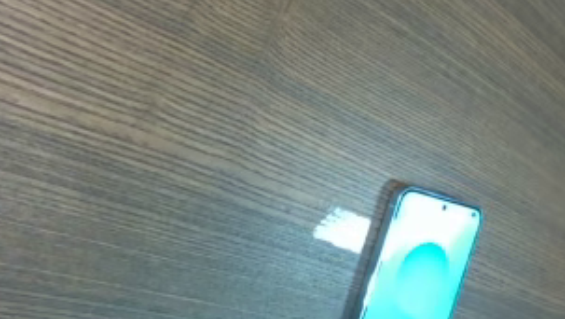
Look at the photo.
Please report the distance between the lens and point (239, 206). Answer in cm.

The camera is 26.9 cm from point (239, 206).

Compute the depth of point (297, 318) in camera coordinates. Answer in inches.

About 11.8 in from the camera.

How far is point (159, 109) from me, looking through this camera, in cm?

Roughly 24.2 cm.

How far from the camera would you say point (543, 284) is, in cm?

Estimated at 41.1 cm.

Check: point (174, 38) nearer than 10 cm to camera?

No.

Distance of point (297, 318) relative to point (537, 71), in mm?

211 mm

